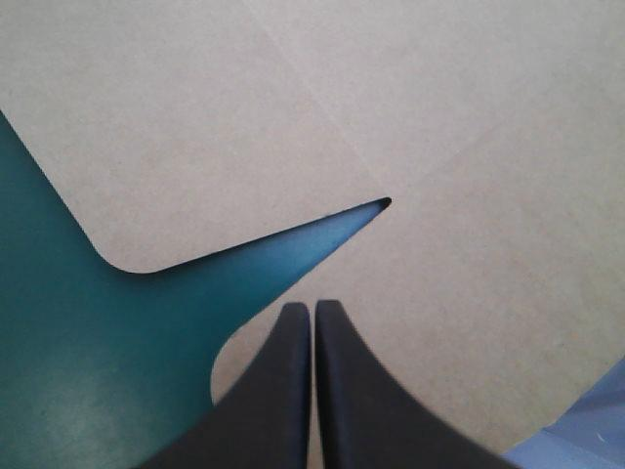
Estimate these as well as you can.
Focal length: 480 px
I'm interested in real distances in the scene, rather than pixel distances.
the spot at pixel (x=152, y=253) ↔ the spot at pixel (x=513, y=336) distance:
13.9 centimeters
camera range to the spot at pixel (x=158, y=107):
18.6 centimeters
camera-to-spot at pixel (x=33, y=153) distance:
18.0 centimeters
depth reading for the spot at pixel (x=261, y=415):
7.1 centimeters
